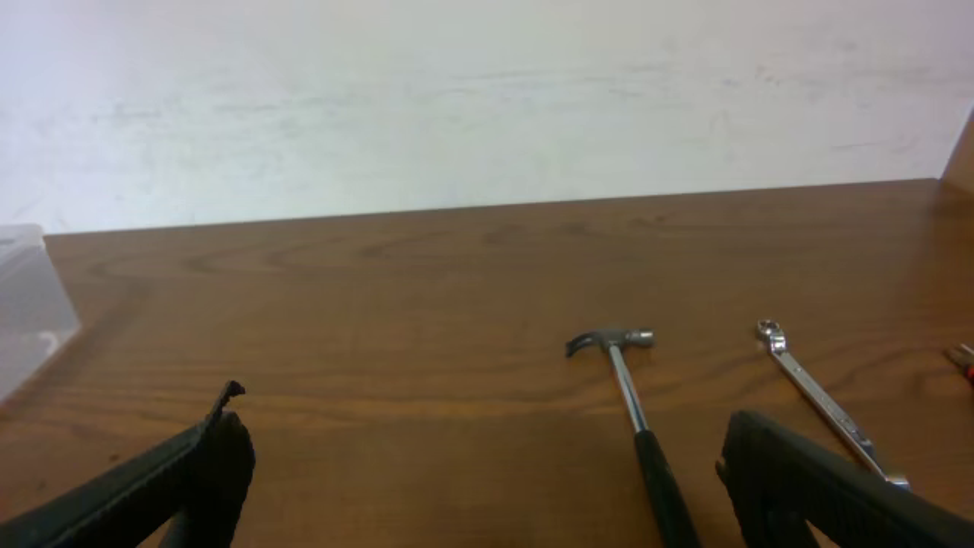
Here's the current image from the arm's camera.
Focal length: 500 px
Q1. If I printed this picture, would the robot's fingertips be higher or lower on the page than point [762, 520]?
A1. Higher

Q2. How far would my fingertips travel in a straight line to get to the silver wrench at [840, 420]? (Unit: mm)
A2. 302 mm

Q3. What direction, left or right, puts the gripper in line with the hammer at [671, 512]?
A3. Right

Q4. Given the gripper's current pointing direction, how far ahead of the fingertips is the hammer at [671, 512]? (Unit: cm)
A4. 10.5 cm

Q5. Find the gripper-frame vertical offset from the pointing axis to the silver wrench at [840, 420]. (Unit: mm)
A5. 134 mm down

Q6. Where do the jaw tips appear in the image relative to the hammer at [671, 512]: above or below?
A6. Above

